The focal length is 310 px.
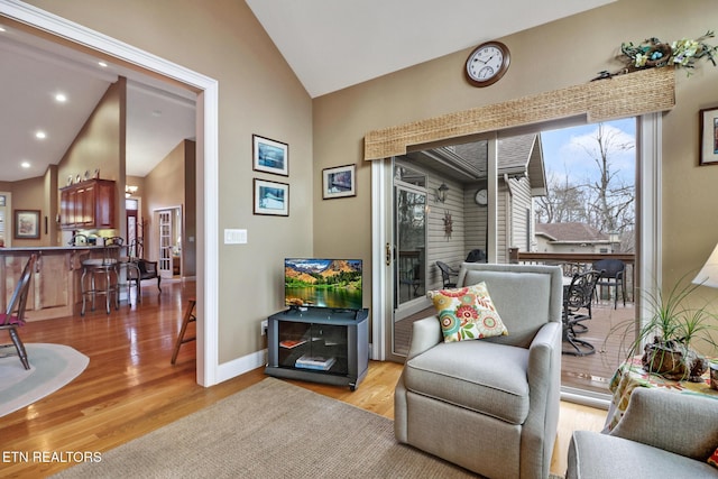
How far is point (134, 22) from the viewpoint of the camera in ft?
6.75

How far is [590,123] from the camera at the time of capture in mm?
2104

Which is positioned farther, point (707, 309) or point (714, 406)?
point (707, 309)

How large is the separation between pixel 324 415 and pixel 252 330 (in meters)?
1.10

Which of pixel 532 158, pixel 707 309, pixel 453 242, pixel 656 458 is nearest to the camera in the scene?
pixel 656 458

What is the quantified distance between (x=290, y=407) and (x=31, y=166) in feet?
33.3

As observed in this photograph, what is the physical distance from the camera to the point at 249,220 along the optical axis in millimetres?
2758

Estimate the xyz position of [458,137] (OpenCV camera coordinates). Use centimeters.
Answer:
(83, -85, 260)

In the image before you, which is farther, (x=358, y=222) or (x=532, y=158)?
(x=358, y=222)

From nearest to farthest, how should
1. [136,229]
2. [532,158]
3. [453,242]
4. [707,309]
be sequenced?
[707,309]
[532,158]
[453,242]
[136,229]

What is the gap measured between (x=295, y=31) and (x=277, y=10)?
0.21 m

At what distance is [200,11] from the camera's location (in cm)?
242

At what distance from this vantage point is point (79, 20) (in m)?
1.83

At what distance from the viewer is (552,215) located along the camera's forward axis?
2.42 m

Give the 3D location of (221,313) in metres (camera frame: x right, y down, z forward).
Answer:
(-1.11, 0.60, 2.54)

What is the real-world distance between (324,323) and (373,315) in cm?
63

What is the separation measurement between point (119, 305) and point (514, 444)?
6.24 m

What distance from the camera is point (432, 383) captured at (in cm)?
159

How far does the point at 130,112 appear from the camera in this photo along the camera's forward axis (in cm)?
675

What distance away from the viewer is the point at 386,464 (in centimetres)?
158

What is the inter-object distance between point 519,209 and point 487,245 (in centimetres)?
39

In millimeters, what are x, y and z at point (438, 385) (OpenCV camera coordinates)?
(399, 735, 1577)

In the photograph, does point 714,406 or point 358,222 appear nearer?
point 714,406
